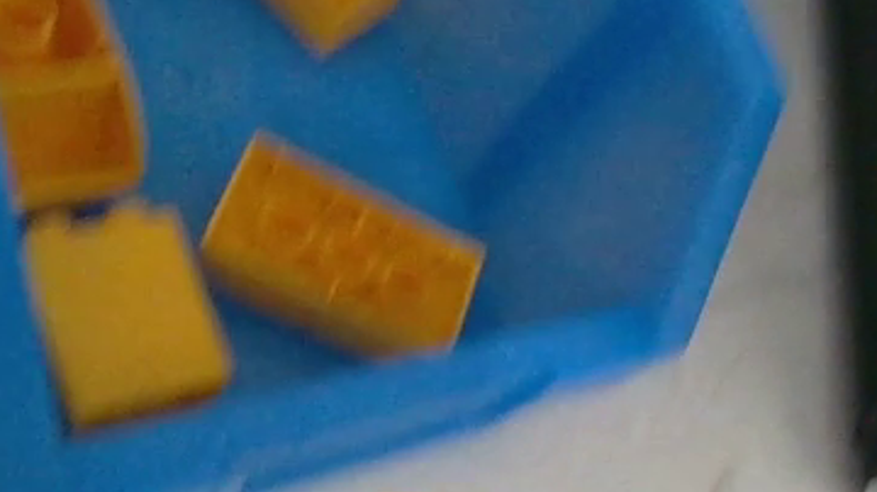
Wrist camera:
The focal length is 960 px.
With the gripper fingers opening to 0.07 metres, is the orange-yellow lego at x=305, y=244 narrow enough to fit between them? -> yes
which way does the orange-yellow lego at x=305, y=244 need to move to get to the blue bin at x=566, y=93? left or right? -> right
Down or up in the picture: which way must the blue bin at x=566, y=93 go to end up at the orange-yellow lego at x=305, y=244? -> down
